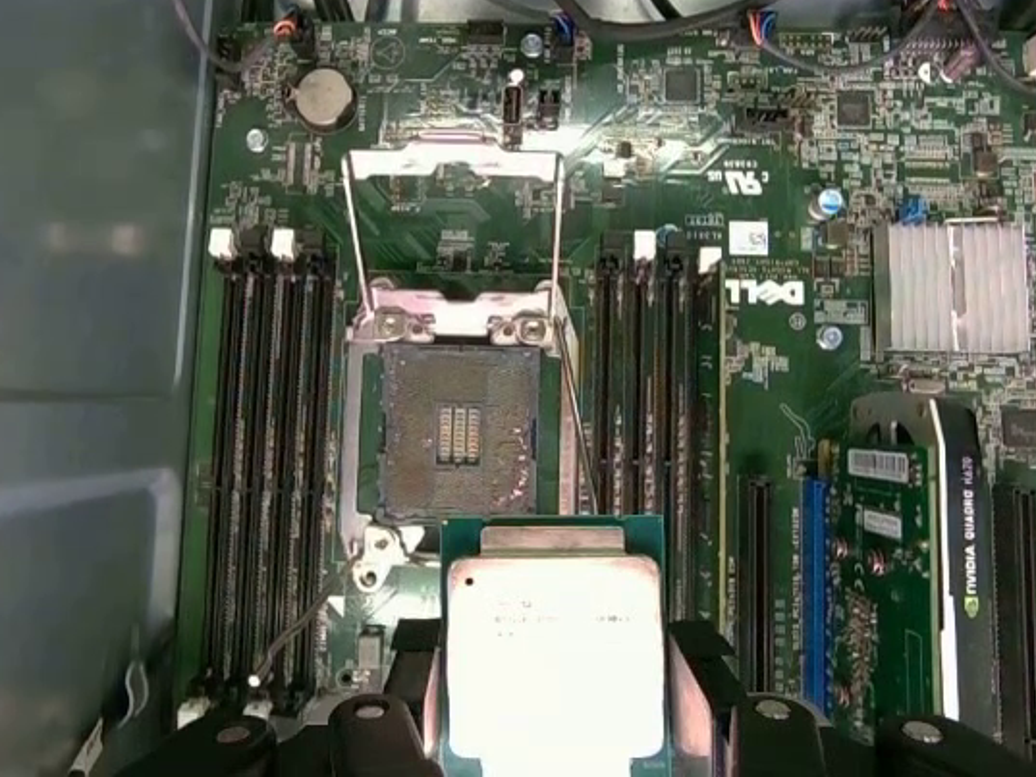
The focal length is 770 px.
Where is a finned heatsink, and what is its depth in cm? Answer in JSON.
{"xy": [950, 280], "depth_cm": 24.1}
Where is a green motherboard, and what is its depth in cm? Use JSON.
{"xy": [739, 216], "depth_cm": 25.6}
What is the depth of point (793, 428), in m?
0.248
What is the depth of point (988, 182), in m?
0.253
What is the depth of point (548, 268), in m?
0.256
